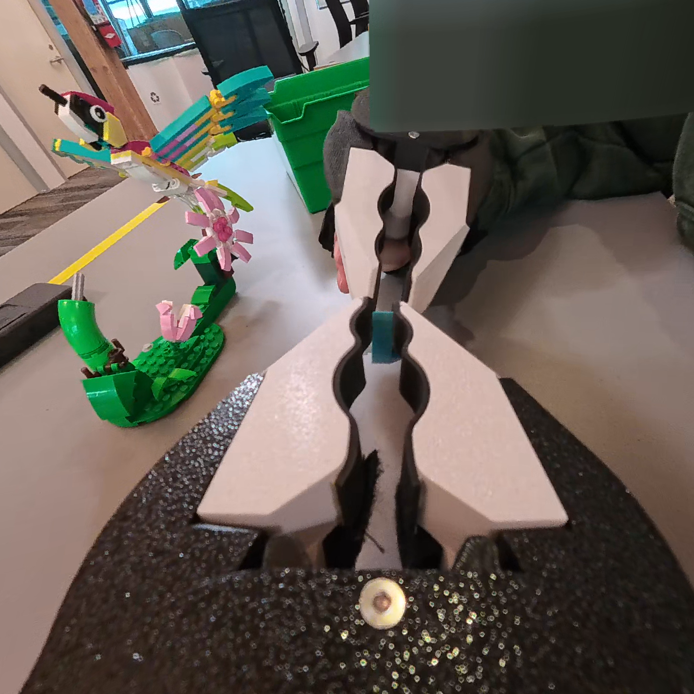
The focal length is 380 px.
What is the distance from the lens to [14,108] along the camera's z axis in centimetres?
358.7

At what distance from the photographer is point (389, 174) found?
190 mm

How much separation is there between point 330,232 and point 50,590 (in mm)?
216

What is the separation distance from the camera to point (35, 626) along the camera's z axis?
17.1 cm

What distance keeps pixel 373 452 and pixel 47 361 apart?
0.930 feet

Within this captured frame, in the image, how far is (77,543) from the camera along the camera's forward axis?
7.67 inches

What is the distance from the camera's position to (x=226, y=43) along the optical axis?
180.0 cm

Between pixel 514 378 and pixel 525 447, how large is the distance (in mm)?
137

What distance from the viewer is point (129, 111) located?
121.73 inches

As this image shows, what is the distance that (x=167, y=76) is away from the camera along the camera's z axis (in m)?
3.77

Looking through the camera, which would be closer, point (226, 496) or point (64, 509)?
point (226, 496)

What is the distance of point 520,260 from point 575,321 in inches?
2.97

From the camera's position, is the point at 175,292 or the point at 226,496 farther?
the point at 175,292

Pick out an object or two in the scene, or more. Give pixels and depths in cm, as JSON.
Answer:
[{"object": "green bin", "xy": [313, 126], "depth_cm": 35.8}, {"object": "grey counter", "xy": [585, 330], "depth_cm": 21.0}]

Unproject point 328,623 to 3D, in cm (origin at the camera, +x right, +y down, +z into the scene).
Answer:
(-0.2, 3.5, 4.9)

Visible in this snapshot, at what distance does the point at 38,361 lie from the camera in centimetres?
32.4

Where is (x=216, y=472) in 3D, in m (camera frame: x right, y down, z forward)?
(-0.024, 0.024, 0.074)

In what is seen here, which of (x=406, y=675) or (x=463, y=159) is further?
(x=463, y=159)
